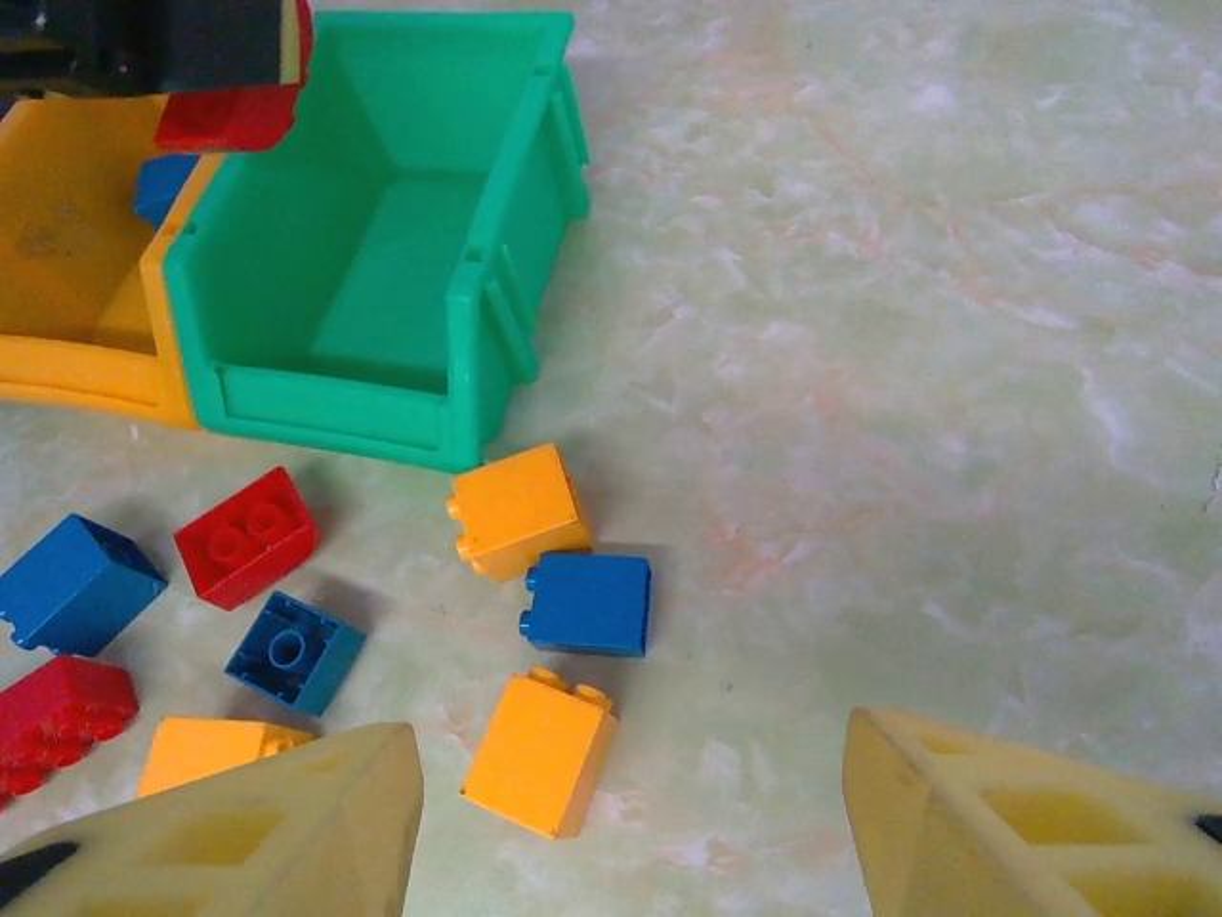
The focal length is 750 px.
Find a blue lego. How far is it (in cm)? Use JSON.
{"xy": [589, 602], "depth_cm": 25.2}
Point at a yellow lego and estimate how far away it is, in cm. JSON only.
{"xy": [539, 751], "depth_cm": 21.8}
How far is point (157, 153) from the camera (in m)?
0.379
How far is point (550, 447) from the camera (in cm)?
26.2
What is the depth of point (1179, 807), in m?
0.065
